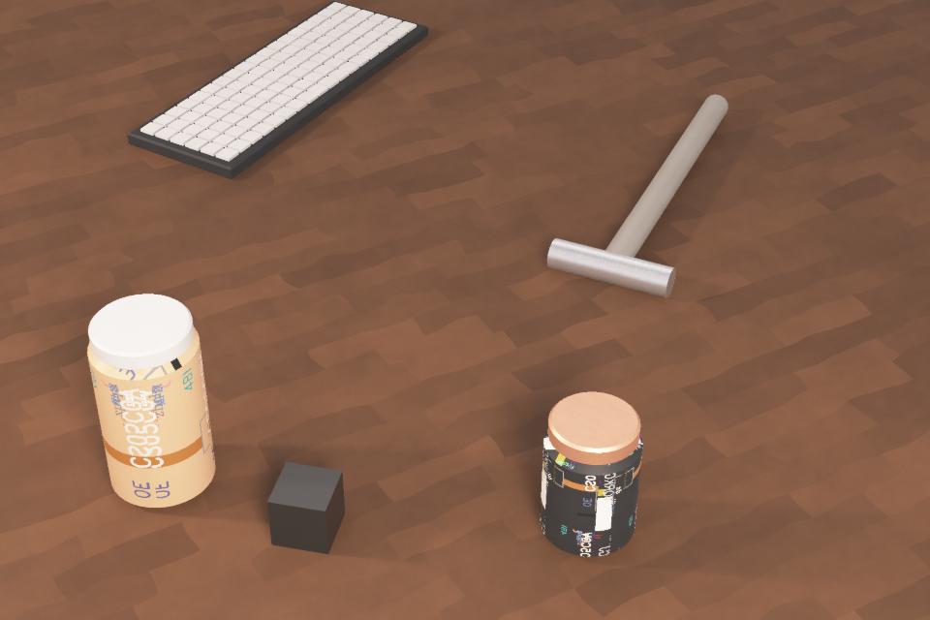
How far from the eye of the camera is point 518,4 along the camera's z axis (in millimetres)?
1798

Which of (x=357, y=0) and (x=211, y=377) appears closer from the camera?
(x=211, y=377)

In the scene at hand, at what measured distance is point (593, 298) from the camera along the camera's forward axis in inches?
52.41

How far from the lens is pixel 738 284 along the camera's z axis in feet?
4.43

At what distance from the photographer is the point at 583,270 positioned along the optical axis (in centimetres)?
134.3

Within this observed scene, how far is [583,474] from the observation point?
1.03m

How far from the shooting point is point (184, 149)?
1504mm

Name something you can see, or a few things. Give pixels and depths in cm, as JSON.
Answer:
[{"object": "hammer", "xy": [643, 218], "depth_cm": 138.9}, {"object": "jar", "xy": [151, 400], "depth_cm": 105.5}]

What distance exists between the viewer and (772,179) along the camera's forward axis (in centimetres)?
148.9

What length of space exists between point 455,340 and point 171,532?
303 millimetres

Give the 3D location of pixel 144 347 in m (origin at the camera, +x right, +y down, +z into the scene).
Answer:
(-0.217, 0.025, 1.039)

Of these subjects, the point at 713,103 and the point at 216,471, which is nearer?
the point at 216,471

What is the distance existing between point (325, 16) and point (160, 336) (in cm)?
77.1

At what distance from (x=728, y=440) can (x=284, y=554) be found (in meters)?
0.35

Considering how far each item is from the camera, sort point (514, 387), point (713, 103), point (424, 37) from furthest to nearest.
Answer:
point (424, 37), point (713, 103), point (514, 387)

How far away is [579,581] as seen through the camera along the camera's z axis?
1.06 metres

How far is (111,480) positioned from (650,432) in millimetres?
410

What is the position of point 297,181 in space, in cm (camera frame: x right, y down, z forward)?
(-16.2, -12.4, 148.3)
